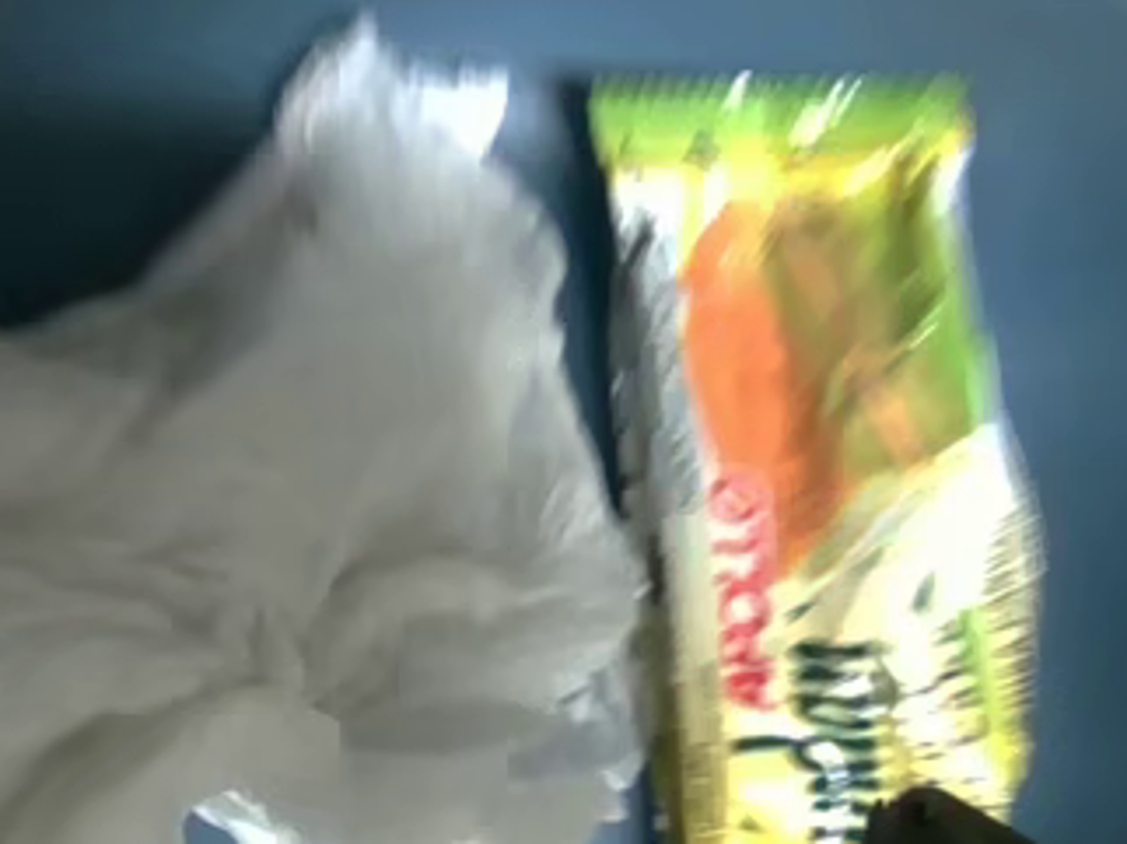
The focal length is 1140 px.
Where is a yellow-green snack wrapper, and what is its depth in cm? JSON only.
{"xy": [827, 485], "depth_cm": 15.2}
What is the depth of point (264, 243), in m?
0.151
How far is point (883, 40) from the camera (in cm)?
14.5
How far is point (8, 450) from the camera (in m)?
0.131
